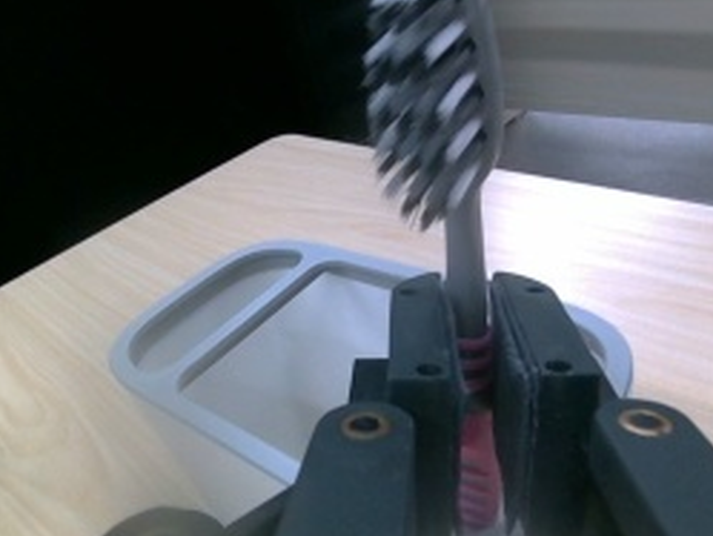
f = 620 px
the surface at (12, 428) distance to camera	37.5 centimetres.
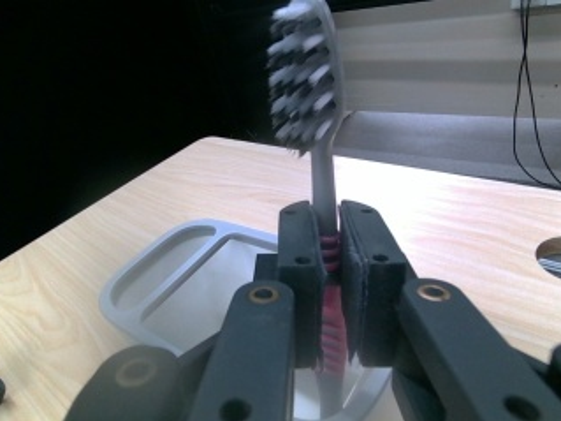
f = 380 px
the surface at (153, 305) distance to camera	18.4 centimetres.
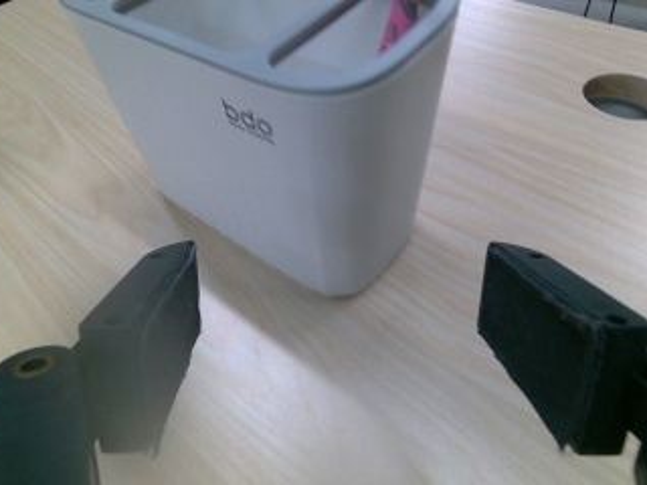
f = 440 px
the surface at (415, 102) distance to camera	13.9 centimetres.
